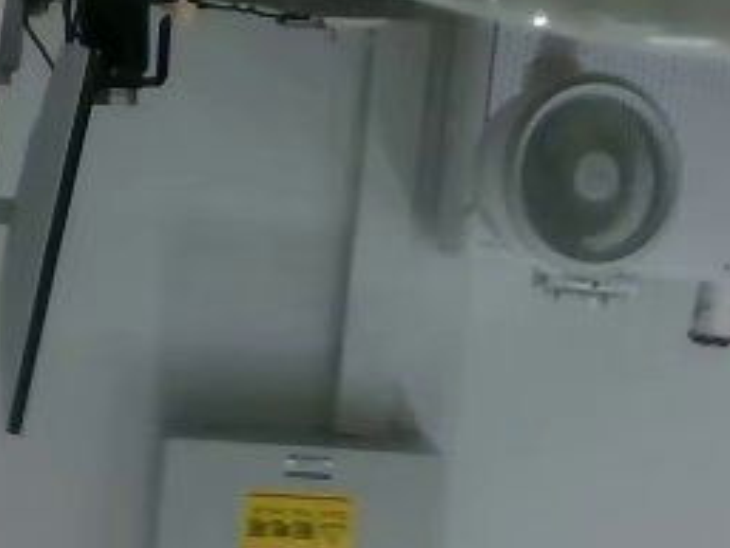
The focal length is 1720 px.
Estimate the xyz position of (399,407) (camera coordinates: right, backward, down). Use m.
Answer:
(0.056, -2.840, 0.219)

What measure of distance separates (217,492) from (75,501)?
0.240 m

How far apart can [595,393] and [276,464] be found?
542 mm

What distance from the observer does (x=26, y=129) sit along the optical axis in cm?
190.9

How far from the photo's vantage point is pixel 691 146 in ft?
8.453

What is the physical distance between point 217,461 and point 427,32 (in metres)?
0.770

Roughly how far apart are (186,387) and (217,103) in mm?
465

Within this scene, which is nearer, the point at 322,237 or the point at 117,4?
the point at 117,4

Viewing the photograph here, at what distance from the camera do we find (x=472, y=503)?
9.388 ft

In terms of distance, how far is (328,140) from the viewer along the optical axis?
280.3 centimetres

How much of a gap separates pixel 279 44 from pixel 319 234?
0.317 meters

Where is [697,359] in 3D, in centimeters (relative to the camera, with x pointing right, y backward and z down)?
(54.8, -288.2, 14.0)

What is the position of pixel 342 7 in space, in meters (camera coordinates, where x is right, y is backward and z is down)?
(-0.021, -1.617, -0.252)

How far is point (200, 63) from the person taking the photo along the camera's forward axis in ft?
9.094

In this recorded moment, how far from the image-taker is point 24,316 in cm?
149.8

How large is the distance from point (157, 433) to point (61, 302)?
264 mm

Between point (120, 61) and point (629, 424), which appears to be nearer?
point (120, 61)

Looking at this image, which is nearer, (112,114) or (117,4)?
(117,4)

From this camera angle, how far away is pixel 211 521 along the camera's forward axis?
2749mm

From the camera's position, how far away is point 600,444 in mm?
2877

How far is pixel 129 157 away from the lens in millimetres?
2770
